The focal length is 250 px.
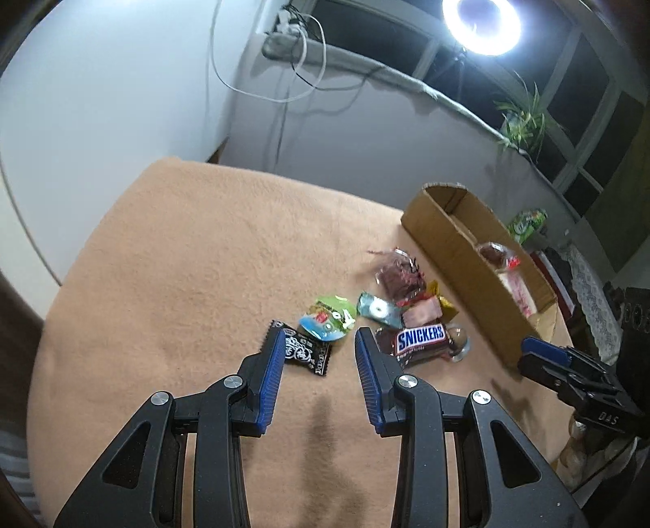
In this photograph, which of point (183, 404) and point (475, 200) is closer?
point (183, 404)

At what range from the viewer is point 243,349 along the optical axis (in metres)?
0.165

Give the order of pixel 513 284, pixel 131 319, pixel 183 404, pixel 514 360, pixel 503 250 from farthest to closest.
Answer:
pixel 503 250 → pixel 513 284 → pixel 514 360 → pixel 131 319 → pixel 183 404

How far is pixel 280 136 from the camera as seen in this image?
2.066ft

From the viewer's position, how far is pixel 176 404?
0.069 meters

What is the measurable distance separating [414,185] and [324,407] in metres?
0.755

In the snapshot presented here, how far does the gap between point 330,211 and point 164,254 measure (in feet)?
0.618

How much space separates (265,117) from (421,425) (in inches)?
28.50

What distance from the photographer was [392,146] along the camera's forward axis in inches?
25.31

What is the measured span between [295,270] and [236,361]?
98 mm

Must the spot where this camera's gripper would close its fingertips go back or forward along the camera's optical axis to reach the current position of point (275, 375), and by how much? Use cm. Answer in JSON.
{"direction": "back", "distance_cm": 3.2}

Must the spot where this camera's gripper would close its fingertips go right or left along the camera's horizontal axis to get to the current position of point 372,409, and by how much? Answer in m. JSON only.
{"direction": "right", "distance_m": 0.019}

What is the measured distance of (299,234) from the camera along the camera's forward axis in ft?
0.825

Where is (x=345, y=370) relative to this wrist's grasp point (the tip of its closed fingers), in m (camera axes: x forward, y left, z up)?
(0.048, -0.019, -0.042)

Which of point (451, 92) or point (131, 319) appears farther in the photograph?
point (451, 92)

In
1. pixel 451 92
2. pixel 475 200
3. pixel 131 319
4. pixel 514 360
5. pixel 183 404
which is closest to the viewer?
pixel 183 404

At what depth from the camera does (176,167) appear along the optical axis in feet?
0.861

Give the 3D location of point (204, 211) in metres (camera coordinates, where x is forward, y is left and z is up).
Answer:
(0.231, 0.119, 0.059)

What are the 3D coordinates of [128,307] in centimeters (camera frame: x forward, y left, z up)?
(14.8, 14.7, -2.9)

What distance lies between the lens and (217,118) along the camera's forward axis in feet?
1.540

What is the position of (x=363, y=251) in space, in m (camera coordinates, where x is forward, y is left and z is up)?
(0.268, -0.046, 0.020)

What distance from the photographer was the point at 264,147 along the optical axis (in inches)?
25.78

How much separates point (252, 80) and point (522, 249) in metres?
0.709

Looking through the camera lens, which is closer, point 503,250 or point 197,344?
point 197,344

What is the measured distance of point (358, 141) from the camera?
640 mm

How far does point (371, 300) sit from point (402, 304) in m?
0.029

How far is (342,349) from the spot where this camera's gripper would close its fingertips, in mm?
67
